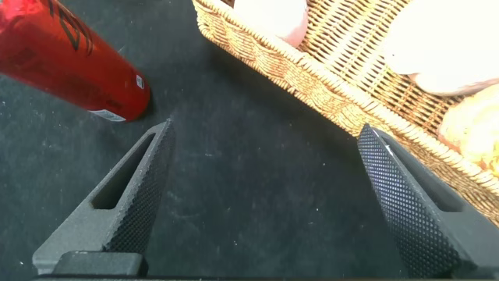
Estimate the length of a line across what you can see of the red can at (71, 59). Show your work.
Actual size ≈ 5.0 cm
Edges: (56, 95), (86, 26)
Size in the image = √((86 - 56)² + (95 - 26)²) = 75 px
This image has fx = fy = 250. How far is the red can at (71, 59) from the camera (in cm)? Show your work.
Depth = focal length × actual size / size in the image = 250 × 5.0 / 75 = 16.7 cm
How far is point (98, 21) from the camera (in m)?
0.276
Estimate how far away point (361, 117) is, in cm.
18.9
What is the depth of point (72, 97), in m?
0.179
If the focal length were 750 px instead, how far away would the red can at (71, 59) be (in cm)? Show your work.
Depth = focal length × actual size / size in the image = 750 × 5.0 / 75 = 50.0 cm
